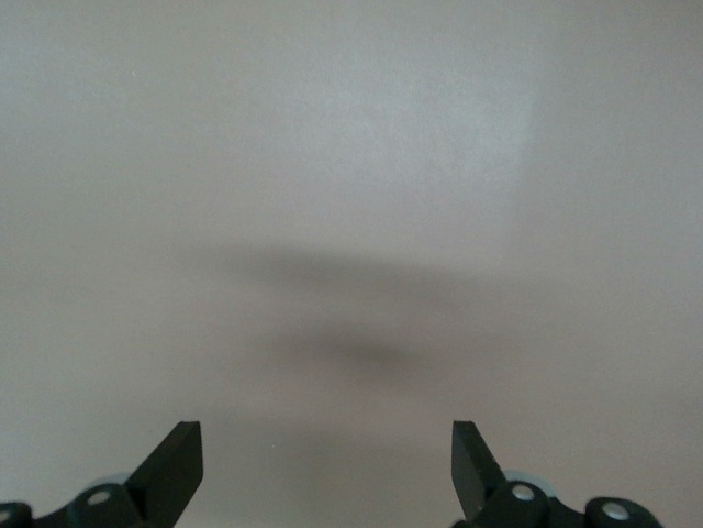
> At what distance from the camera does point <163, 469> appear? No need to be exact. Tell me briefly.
Roughly 12 cm.
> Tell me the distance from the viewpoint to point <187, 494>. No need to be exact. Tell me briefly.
Around 14 cm.
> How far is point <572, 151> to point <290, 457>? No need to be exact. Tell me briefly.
Just about 43 cm.
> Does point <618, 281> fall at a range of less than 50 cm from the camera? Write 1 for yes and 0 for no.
1
